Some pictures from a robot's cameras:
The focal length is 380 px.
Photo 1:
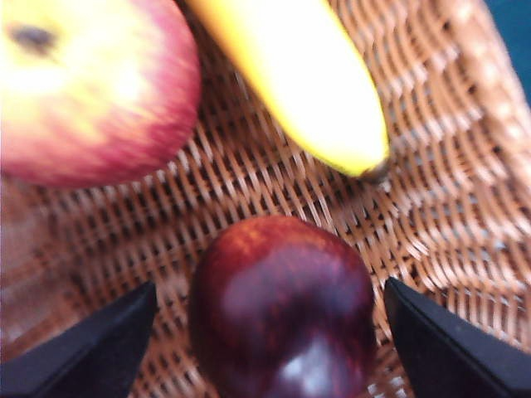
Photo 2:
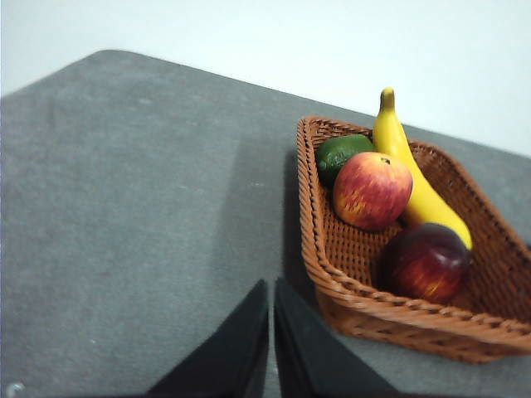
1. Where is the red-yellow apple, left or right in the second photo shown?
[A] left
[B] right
B
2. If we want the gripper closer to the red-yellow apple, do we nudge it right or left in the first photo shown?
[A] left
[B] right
A
